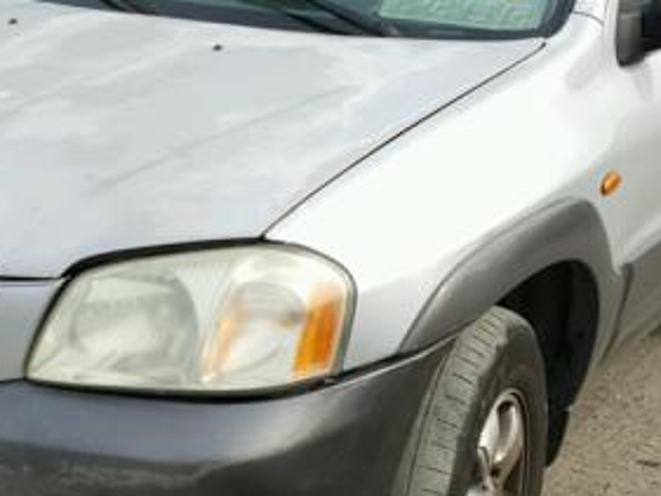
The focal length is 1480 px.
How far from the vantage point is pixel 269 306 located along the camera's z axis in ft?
7.59

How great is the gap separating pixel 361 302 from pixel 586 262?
2.74ft

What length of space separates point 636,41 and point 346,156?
3.31ft

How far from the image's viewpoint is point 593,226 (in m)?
3.07

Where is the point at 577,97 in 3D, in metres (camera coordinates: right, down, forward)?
(0.50, -0.31, 3.06)

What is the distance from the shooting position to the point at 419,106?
9.07 feet

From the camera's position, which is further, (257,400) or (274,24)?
(274,24)

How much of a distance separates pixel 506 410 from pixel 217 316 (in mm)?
850

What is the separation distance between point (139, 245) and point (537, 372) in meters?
0.97

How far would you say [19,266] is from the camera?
234 centimetres

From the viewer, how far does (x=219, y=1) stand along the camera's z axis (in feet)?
11.0

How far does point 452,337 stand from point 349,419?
1.02ft

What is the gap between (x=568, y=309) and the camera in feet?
10.7

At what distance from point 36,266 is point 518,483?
1197 millimetres

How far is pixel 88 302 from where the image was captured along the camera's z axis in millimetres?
2323

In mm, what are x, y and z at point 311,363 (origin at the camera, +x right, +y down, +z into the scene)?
(-30, 182, 2330)

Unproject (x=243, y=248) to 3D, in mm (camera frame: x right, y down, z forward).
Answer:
(-138, 0, 2343)

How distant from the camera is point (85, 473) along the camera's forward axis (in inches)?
88.5

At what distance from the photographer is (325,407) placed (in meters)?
2.33
